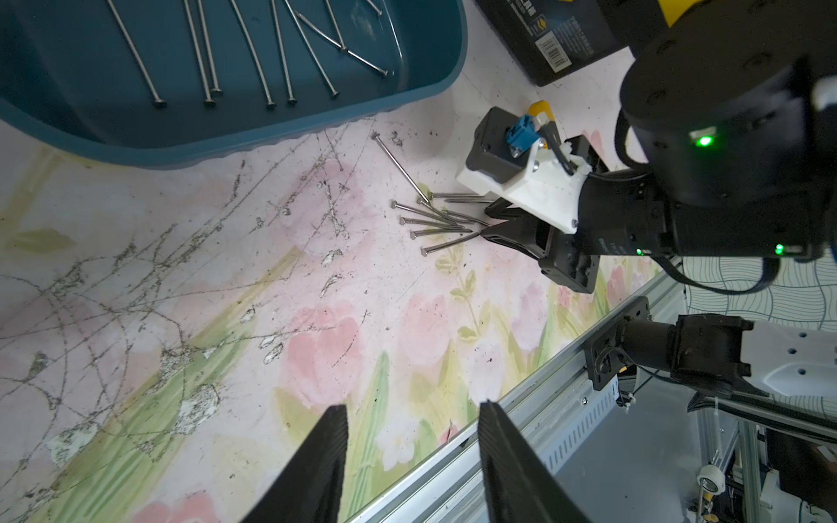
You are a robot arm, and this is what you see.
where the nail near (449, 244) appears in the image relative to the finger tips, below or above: Above
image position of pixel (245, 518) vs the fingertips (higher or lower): Lower
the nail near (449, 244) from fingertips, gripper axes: Right 35 mm; down 32 mm; forward 195 mm
